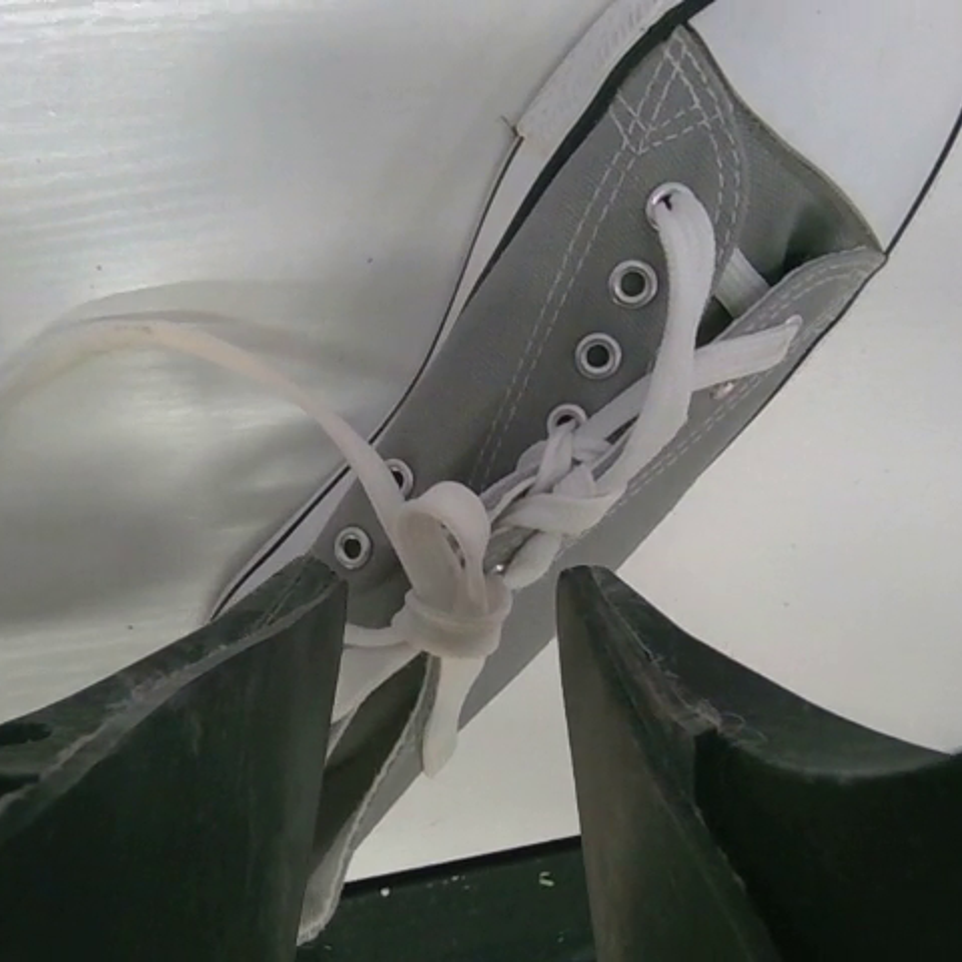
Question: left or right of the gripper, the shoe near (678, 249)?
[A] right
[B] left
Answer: A

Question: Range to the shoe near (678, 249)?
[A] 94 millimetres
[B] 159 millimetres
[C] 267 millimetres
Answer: B

